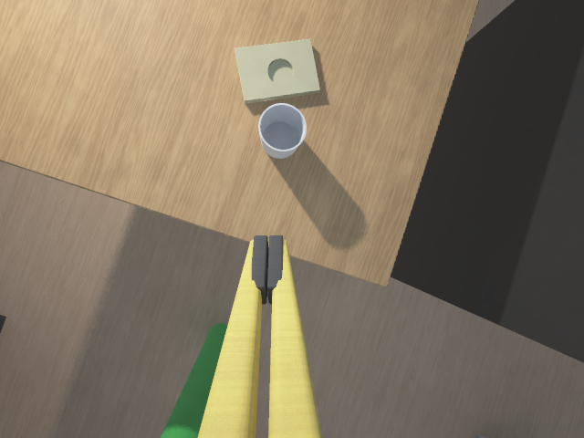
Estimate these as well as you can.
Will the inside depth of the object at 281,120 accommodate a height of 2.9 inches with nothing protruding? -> No
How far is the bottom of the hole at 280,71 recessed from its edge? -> Approx. 0.2 inches
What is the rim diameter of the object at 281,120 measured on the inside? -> Approx. 1.9 inches
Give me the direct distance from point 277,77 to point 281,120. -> Approx. 2.2 inches
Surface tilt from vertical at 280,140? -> Approx. 90°
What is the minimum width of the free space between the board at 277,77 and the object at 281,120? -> Approx. 1.0 inches
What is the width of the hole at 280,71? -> Approx. 1.3 inches
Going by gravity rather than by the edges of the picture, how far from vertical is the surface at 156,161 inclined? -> Approx. 90°
